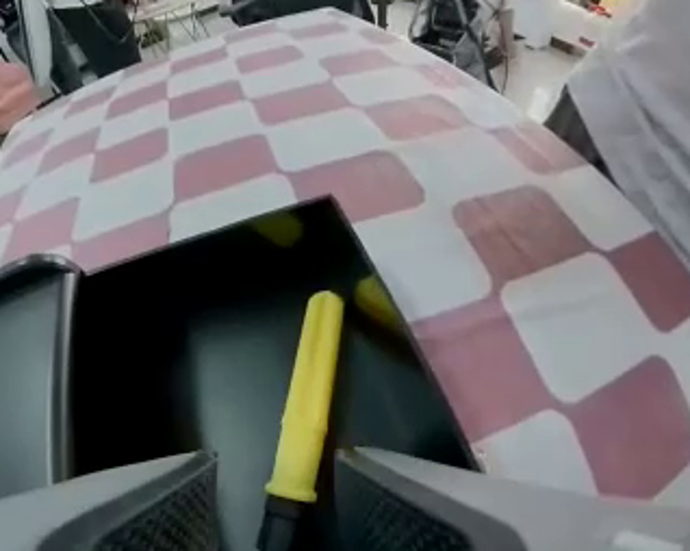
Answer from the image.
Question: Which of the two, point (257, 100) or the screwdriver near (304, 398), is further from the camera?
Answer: Point (257, 100)

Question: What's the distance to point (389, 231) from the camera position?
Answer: 21.4 centimeters

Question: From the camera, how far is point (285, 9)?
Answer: 124.8 centimeters

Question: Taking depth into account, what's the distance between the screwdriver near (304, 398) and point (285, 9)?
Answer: 169.1 centimeters

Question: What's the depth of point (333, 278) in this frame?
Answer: 17.9 centimeters

